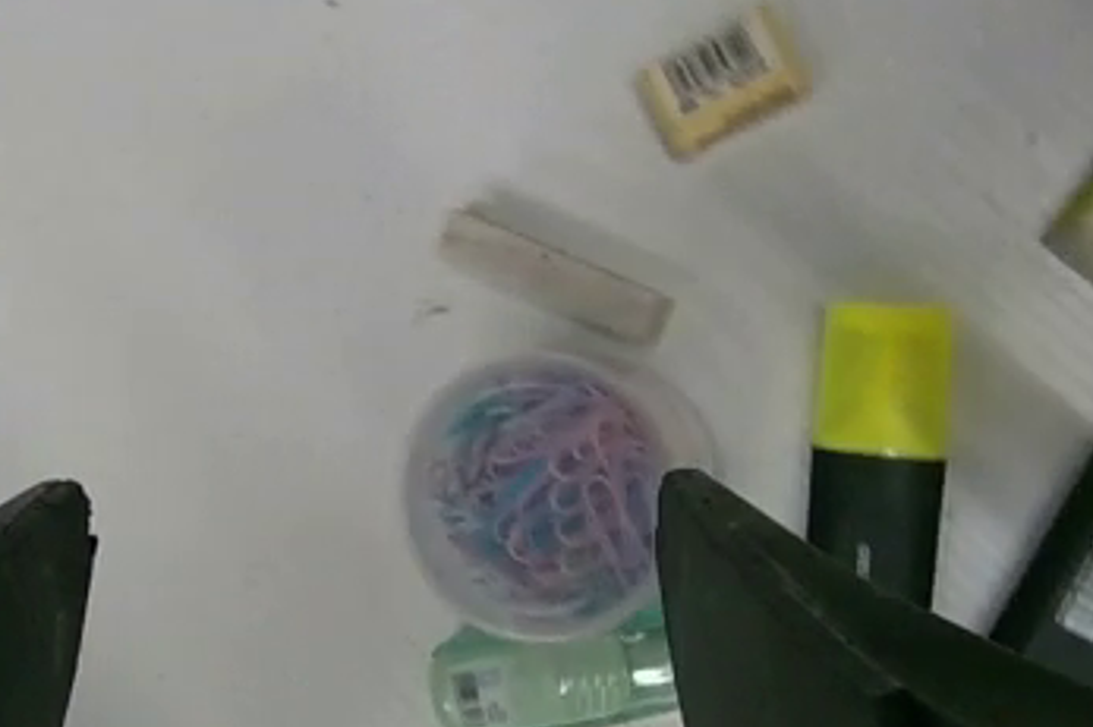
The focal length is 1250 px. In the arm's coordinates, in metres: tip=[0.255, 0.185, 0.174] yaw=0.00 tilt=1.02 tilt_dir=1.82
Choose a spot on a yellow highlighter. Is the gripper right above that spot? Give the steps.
Yellow highlighter: pixel (883, 388)
Where the gripper would land: (597, 484)
Error right in the picture ≈ 0.055 m
Error up in the picture ≈ 0.019 m
Picture right, in the arm's axes = (cos(yaw), sin(yaw)) = (cos(0.00), sin(0.00)) = (1.000, 0.000)
Picture up, in the arm's axes = (-sin(yaw), cos(yaw)) = (0.000, 1.000)
Move = error right × picture right + error up × picture up = 0.055 × (1.000, 0.000) + 0.019 × (0.000, 1.000) = (0.055, 0.019) m
Target = tip + move = (0.255, 0.185) + (0.055, 0.019) = (0.310, 0.204) m
Length of the move = √(0.055² + 0.019²) = 0.058 m
Lined up (within 0.02 m)? 0.058 ≥ 0.02, so no
